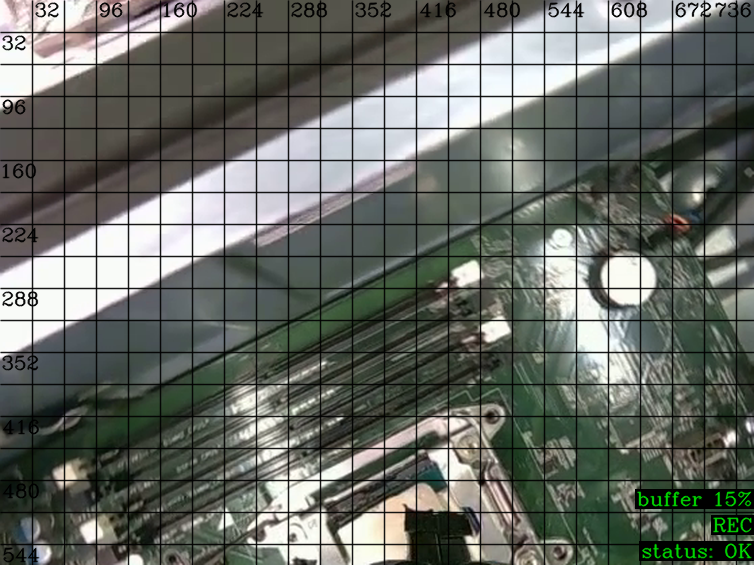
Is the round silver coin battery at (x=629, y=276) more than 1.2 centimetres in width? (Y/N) Y
